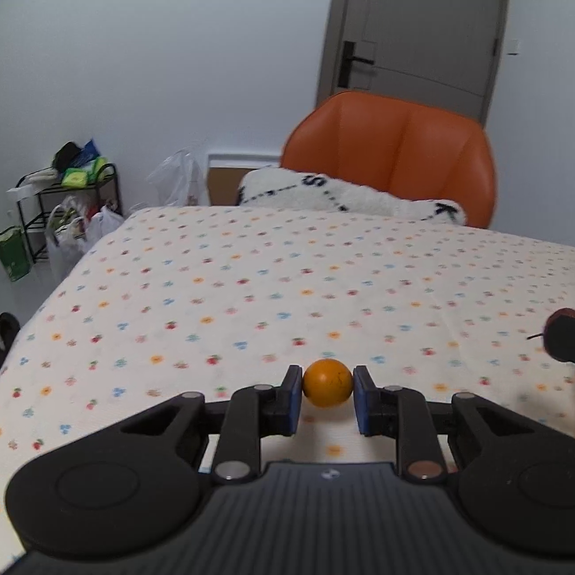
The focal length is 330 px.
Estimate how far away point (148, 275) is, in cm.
24.4
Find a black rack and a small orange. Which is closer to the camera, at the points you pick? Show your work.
Black rack: pixel (107, 180), depth ≈ 125.8 cm
Small orange: pixel (326, 378), depth ≈ 13.9 cm
Comparison: 13.9 < 125.8
Closer: small orange
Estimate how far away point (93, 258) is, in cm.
24.9
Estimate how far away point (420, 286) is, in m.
0.284
